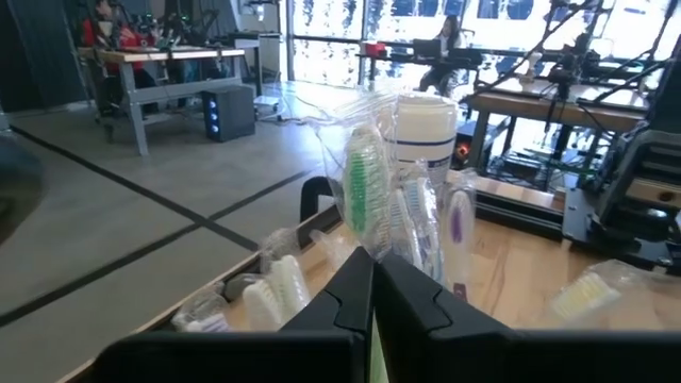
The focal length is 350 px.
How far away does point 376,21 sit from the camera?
4554 mm

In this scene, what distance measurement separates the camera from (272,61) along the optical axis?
4850mm

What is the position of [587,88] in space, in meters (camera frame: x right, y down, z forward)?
(1.321, -0.572, 1.836)

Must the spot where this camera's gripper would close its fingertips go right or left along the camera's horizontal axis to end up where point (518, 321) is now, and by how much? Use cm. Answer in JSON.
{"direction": "right", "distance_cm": 18.1}

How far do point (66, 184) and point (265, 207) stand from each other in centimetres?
158.4

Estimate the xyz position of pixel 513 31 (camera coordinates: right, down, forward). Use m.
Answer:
(1.817, -1.742, 3.633)

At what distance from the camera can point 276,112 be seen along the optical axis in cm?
442.6

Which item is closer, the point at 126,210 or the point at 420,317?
the point at 420,317

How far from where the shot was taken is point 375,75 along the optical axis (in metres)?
4.701

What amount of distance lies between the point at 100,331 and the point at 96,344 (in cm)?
6.9

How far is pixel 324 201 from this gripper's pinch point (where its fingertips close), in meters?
0.499

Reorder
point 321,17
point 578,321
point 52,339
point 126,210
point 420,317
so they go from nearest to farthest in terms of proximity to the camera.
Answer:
point 420,317 < point 578,321 < point 52,339 < point 126,210 < point 321,17

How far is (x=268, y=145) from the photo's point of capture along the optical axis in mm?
3583

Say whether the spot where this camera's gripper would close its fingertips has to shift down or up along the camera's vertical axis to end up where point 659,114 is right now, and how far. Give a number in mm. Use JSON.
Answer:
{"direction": "up", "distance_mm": 115}

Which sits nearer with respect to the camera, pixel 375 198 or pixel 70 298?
pixel 375 198

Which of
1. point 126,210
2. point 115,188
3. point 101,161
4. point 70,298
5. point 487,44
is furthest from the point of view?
point 487,44

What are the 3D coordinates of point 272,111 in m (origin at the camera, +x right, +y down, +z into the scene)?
(-0.900, -1.083, 4.447)

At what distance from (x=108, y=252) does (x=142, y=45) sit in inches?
86.33

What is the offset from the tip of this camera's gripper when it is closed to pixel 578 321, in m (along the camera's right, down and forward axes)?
(0.108, 0.044, 0.061)

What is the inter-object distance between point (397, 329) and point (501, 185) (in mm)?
686

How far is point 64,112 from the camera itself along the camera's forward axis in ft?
14.141

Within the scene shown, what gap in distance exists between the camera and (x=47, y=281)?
64.77 inches

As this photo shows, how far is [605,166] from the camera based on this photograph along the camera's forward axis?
0.472 metres

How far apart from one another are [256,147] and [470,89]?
2.278m

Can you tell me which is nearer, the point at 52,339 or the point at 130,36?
the point at 52,339

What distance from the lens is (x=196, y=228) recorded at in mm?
2116
